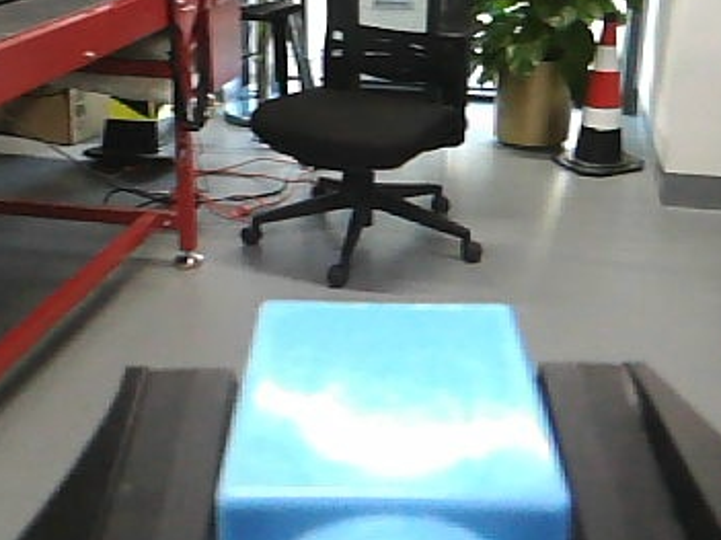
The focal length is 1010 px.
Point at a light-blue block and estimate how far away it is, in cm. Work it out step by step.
Pixel: (393, 493)
Opposite edges: (216, 495), (567, 495)
Size in pixels = 567 − 216 = 351 px
Physical size ≈ 2.9 cm
Distance = focal length × physical size ÷ size in pixels = 1010 × 2.9 ÷ 351 = 8.3 cm
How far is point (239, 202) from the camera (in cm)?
303.5
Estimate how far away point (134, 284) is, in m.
2.528
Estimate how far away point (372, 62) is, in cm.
284.8
